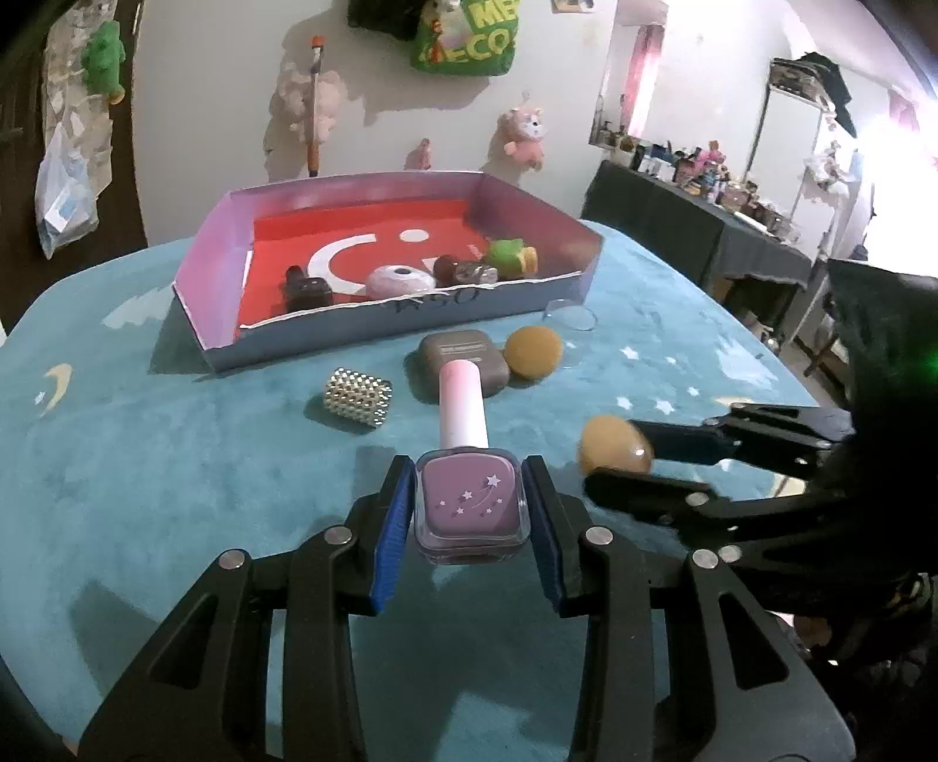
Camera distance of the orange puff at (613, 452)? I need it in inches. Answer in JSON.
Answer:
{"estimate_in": 5.6}
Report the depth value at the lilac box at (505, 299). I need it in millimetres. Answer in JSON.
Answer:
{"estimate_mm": 261}
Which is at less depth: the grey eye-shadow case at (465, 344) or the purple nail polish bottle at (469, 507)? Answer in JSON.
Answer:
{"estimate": "purple nail polish bottle"}
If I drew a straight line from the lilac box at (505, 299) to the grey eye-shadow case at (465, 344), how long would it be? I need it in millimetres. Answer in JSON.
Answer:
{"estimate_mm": 61}
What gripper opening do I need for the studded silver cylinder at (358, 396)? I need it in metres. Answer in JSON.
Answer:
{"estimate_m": 0.035}
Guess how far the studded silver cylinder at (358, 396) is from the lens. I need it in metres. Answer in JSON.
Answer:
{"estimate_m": 0.178}
